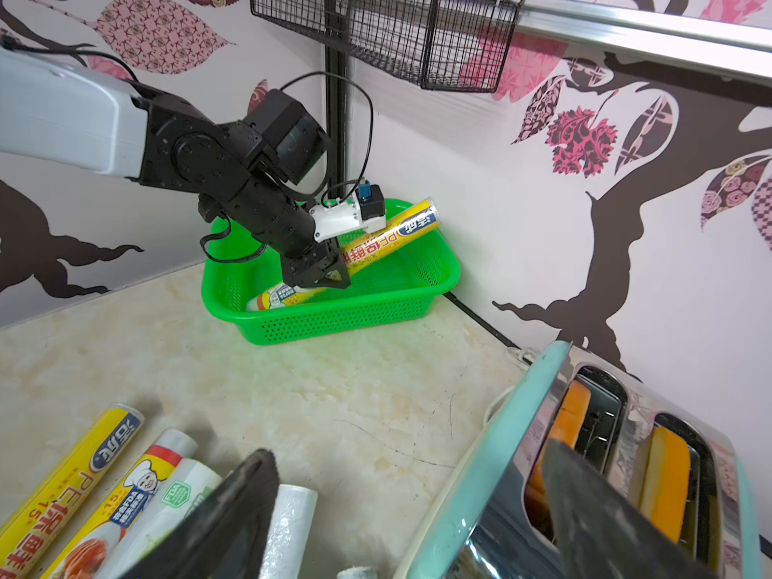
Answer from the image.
From the wrist camera's view, if the gripper slides left, is it moving toward or away from the white roll at pixel 296,501? -> toward
If a perception system reported the white roll at pixel 296,501's side relative to the gripper in the camera view without error, which side would it report, right or left? -> left
